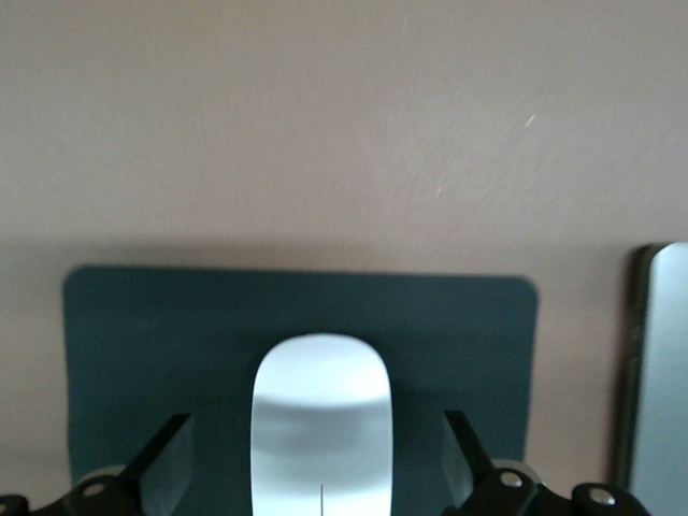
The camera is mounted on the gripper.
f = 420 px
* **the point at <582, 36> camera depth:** 16.9cm
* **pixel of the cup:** not in this picture
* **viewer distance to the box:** box not found
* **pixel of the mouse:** <320, 435>
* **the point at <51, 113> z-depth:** 16.2cm
